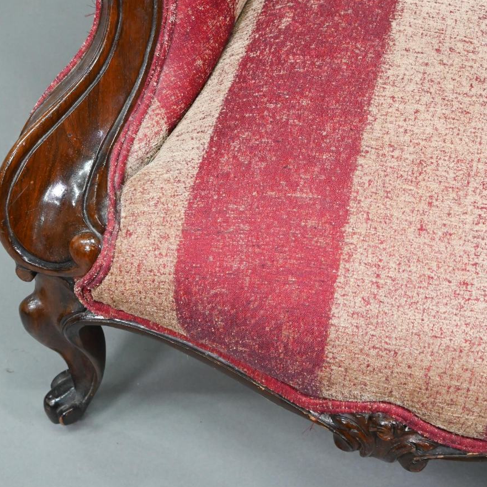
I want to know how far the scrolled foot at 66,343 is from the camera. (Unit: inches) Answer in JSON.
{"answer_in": 75.1}
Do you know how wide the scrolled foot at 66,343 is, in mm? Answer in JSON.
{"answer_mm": 73}
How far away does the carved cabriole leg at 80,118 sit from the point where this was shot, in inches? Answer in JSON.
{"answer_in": 68.9}
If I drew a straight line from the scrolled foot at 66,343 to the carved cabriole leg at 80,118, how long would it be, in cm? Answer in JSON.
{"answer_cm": 31.4}
